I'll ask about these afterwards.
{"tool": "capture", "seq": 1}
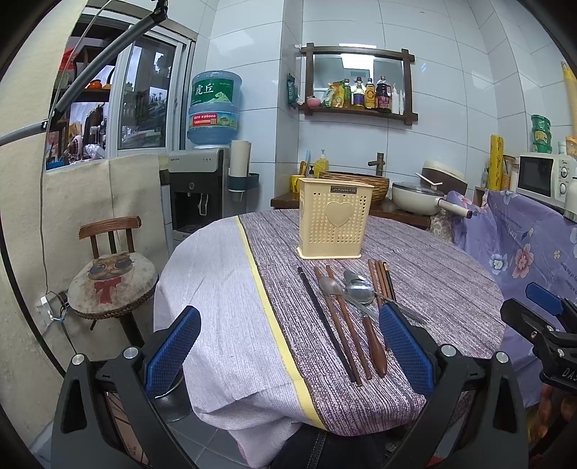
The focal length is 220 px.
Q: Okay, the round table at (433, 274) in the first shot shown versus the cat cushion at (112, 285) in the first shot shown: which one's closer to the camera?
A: round table
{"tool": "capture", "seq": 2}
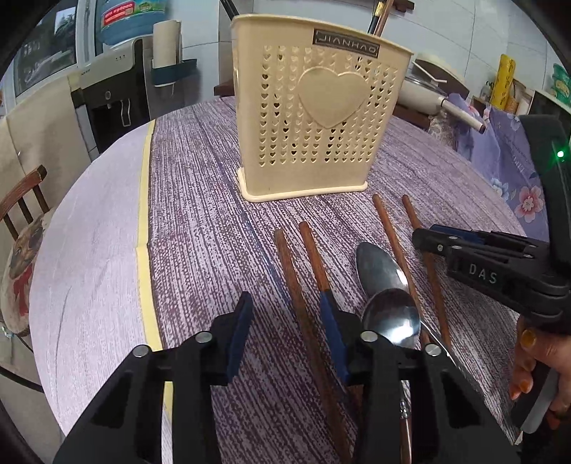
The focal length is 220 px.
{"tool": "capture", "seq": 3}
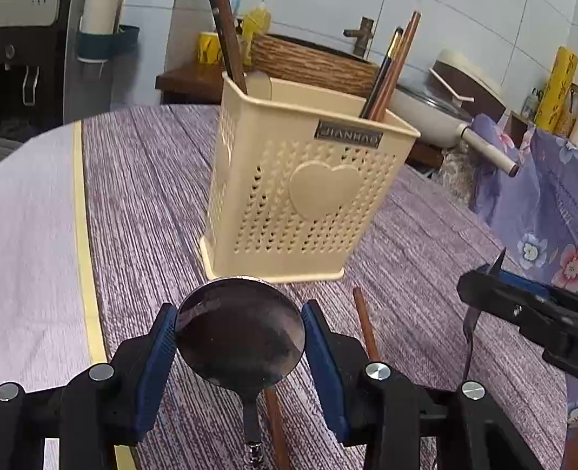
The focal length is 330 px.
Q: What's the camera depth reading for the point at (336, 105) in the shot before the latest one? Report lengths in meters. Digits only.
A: 0.138
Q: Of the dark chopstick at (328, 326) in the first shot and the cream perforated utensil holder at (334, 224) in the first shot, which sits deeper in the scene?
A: cream perforated utensil holder
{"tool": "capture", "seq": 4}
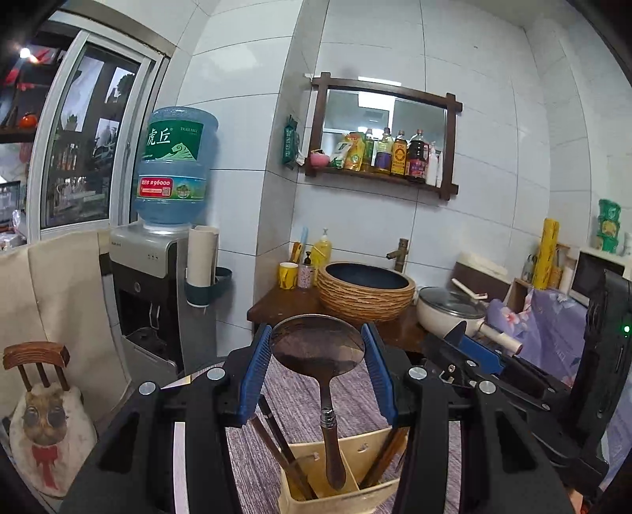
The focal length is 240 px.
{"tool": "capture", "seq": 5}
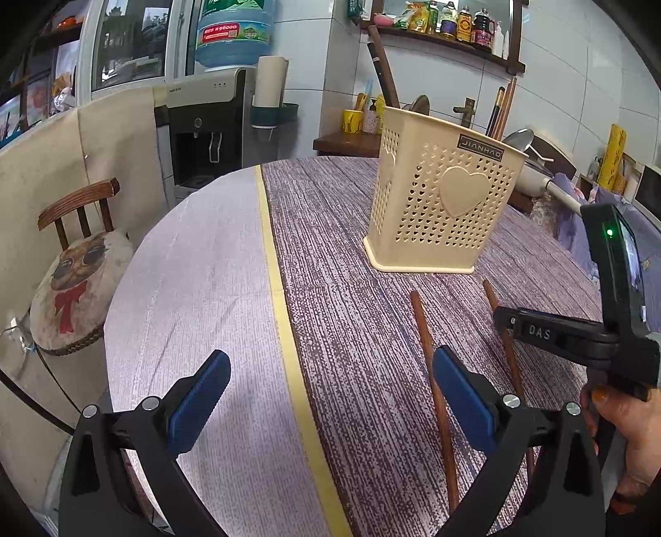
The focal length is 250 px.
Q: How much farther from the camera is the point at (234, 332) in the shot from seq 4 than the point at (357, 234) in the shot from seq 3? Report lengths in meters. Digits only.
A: 0.640
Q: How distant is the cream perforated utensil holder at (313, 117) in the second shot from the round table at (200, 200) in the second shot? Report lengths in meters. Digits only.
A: 0.123
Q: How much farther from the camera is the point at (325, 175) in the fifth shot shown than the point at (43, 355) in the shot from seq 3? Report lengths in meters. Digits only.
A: 0.291
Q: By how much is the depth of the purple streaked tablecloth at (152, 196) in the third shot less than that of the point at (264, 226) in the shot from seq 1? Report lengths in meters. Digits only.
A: 0.292
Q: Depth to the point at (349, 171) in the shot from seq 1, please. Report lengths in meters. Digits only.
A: 1.349
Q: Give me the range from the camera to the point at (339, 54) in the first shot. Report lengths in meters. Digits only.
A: 1.075
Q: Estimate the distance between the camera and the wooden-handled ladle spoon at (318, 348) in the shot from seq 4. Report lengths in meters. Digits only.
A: 0.107
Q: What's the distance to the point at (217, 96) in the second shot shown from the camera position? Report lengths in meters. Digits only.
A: 0.691
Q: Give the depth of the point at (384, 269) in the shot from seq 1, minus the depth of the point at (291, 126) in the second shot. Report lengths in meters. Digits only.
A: 0.254
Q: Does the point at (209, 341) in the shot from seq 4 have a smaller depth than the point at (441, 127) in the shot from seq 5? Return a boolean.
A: false
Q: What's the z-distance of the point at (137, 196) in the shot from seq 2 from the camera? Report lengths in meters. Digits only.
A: 0.191
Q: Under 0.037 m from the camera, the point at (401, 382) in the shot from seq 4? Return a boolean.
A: false
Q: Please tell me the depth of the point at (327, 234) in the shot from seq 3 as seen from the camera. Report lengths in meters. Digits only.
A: 0.269
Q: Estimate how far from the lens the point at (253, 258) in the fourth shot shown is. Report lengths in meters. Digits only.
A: 0.836
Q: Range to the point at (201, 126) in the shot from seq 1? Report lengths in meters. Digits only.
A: 0.866
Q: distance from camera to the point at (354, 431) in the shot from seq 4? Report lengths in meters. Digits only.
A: 0.369
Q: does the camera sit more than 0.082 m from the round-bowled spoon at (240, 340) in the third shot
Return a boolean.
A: true
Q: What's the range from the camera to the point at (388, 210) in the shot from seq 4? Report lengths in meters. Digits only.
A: 1.101
